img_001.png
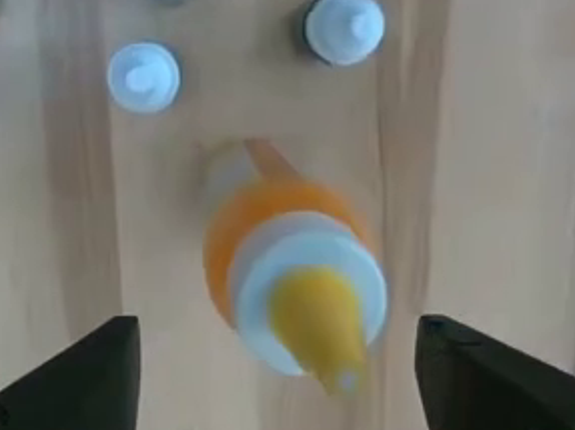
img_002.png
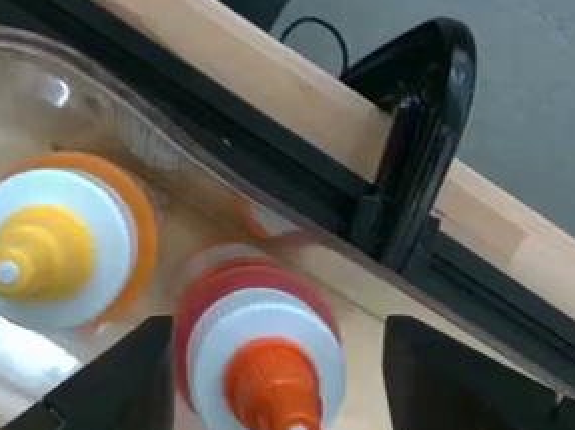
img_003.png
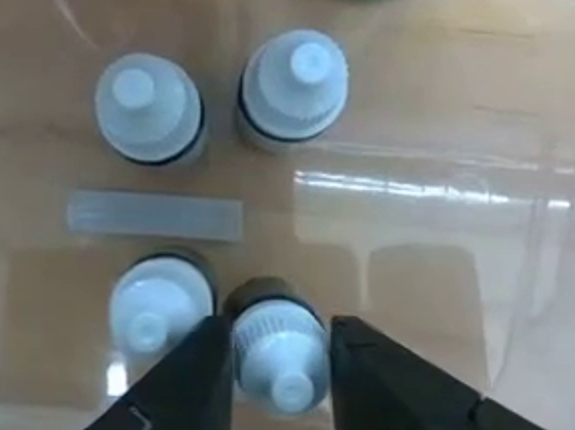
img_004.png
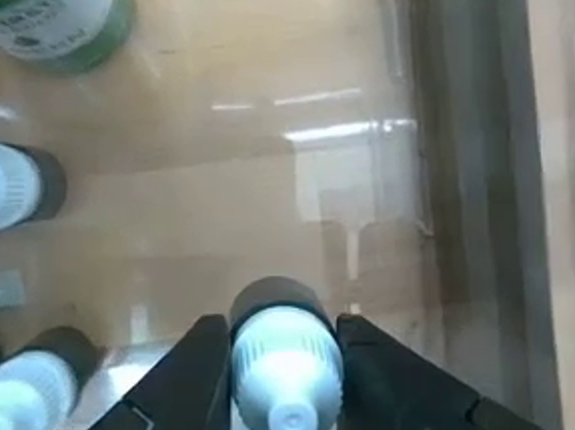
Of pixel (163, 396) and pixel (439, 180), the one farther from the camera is pixel (439, 180).
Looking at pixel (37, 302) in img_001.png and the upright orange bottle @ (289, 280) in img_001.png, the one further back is pixel (37, 302) in img_001.png.
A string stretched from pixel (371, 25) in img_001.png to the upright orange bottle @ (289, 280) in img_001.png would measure 7.7 cm.
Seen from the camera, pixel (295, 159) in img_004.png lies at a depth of 17.1 cm.
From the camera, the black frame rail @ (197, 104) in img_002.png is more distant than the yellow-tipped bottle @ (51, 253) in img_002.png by 9.4 cm.
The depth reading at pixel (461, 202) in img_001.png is 21.3 cm.
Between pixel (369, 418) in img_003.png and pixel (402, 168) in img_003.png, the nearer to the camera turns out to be pixel (369, 418) in img_003.png.
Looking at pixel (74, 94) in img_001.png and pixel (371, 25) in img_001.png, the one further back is pixel (74, 94) in img_001.png.
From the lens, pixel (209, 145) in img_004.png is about 16.9 cm away.
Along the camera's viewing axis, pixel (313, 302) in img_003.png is 14.9 cm out.
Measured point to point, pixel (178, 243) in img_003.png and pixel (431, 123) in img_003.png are 6.3 cm apart.
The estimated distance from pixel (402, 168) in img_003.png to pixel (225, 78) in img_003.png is 4.5 cm.
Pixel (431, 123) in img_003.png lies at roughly 15.2 cm from the camera.
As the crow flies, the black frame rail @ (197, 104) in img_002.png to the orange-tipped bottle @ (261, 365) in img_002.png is 10.7 cm.
